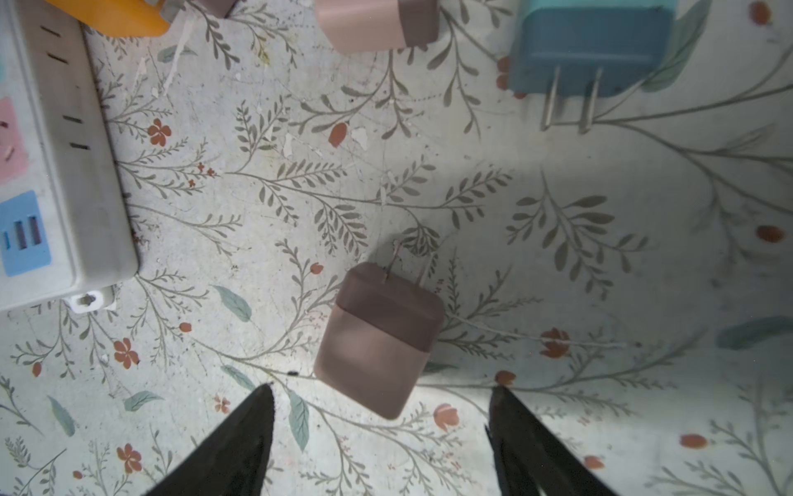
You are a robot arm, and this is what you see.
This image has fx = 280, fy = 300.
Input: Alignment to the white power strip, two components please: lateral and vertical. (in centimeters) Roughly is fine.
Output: 15 centimetres left, 3 centimetres up
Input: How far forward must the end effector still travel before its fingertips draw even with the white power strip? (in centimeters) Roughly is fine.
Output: 5 centimetres
